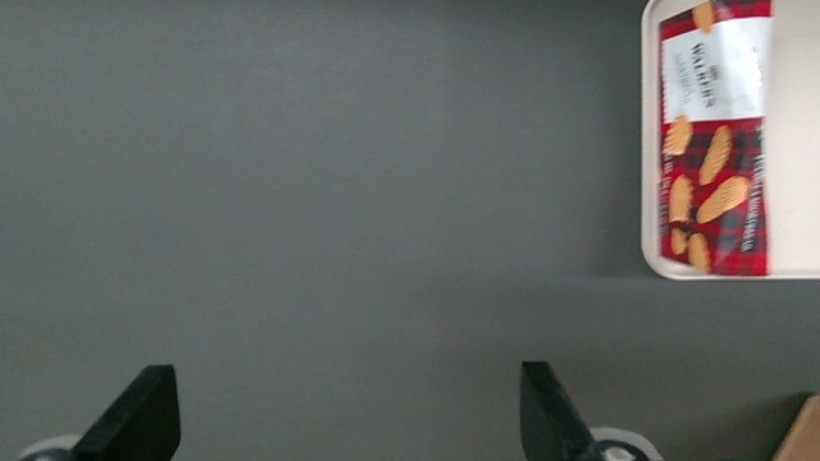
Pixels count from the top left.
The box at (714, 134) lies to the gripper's right.
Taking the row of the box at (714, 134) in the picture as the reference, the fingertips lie below it.
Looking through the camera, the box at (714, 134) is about 18.1in away.
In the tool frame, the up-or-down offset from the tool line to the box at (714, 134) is 1.5in up.
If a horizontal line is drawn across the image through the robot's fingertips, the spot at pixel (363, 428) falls below it.
